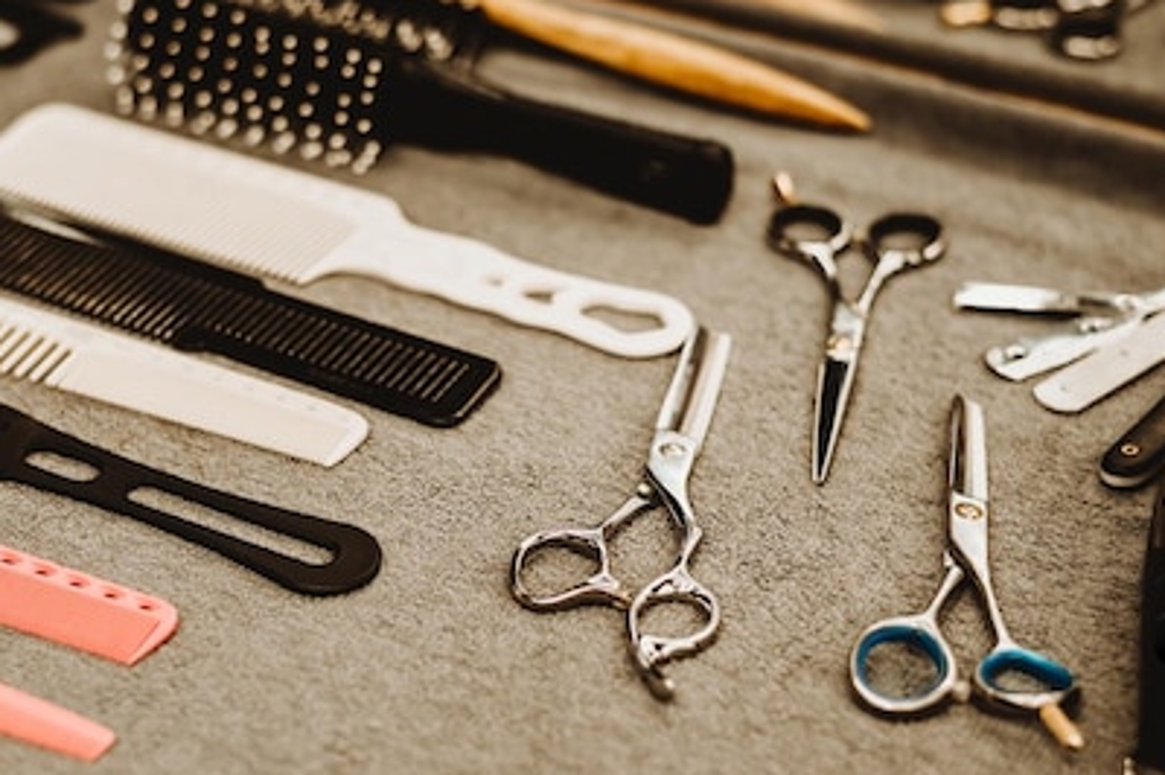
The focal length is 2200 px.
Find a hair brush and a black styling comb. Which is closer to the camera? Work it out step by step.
Hair brush: at (374, 103), depth ≈ 72.0 cm
Black styling comb: at (4, 453), depth ≈ 63.3 cm
Depths: 63.3 < 72.0
Closer: black styling comb
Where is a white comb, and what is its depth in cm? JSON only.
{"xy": [295, 222], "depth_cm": 70.3}
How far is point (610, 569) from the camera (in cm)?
60.5
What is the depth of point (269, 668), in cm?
58.6
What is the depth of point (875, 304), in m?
0.679
